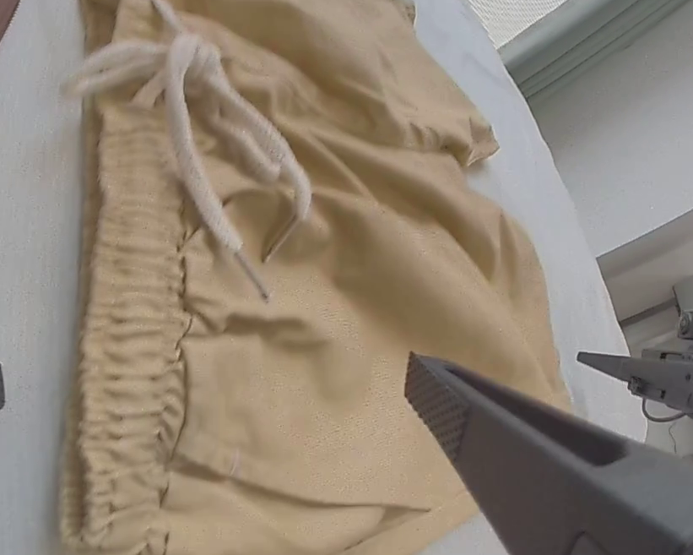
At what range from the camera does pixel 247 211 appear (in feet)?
0.535

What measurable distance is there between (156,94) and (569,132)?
221.5cm

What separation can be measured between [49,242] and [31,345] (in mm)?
31

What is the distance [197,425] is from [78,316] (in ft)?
0.154

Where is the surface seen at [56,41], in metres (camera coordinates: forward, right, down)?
(0.122, -0.105, -0.085)

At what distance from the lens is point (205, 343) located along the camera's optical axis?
12.9cm

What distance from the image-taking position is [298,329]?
168mm

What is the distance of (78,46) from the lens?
0.129 m

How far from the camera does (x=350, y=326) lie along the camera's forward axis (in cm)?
20.3

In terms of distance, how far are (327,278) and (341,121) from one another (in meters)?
0.088

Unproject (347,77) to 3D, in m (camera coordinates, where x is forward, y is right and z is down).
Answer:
(0.233, 0.005, -0.110)

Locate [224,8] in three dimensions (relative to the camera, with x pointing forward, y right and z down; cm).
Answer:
(17.1, -5.1, -12.3)

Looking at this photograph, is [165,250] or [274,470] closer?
[165,250]

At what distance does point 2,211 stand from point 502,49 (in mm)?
2022

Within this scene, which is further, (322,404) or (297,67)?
(297,67)

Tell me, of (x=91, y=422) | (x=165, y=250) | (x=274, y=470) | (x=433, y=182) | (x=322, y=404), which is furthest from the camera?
(x=433, y=182)

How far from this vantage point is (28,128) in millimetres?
109

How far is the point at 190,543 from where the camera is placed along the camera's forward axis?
116 mm

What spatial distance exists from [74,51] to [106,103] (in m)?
0.035

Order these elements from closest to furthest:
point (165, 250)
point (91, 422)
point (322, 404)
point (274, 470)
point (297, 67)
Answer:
point (91, 422) → point (165, 250) → point (274, 470) → point (322, 404) → point (297, 67)

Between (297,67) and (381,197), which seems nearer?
(297,67)

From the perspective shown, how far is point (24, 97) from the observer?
0.358 feet

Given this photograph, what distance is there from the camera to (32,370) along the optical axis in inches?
3.87
